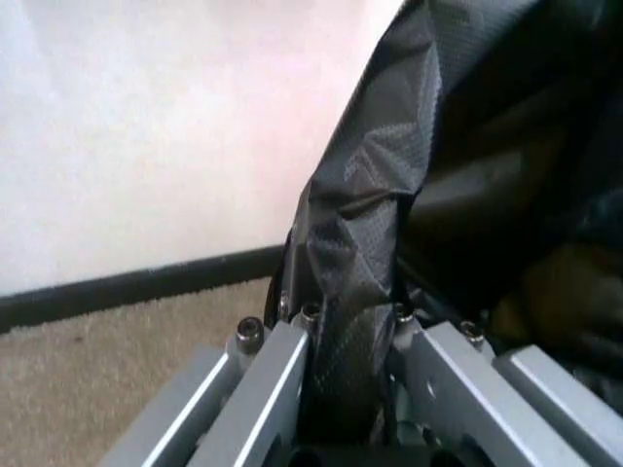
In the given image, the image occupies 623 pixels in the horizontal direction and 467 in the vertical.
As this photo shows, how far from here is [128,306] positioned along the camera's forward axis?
481 millimetres

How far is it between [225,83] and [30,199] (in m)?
0.230

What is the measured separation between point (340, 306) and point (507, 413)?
0.144ft

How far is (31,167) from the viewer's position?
0.319 metres

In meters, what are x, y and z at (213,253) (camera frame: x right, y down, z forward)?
(-0.148, 0.022, 0.489)

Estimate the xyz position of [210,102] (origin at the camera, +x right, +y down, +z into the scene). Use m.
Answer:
(-0.109, -0.110, 0.349)

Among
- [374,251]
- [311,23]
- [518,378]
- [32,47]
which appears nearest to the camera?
[518,378]

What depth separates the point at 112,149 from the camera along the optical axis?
0.337m

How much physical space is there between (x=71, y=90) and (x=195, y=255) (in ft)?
0.749

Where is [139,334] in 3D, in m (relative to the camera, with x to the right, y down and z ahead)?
(-0.251, 0.111, 0.465)

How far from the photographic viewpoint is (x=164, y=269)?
18.47 inches

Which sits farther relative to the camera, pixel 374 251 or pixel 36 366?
pixel 36 366

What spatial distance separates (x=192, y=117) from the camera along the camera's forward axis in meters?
0.350

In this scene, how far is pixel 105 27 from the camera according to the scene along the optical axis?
0.273 meters

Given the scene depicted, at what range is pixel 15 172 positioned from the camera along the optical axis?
1.037ft

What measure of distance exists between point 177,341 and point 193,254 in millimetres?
101

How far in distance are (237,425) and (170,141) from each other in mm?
345

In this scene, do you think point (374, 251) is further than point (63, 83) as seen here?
No

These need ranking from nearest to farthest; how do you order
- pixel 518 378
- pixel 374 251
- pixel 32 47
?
pixel 518 378, pixel 374 251, pixel 32 47

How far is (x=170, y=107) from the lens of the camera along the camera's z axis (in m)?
0.335

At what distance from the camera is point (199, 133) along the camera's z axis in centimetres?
36.5

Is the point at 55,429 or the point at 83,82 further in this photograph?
the point at 55,429

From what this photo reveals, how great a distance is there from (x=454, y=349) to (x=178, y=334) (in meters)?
0.472
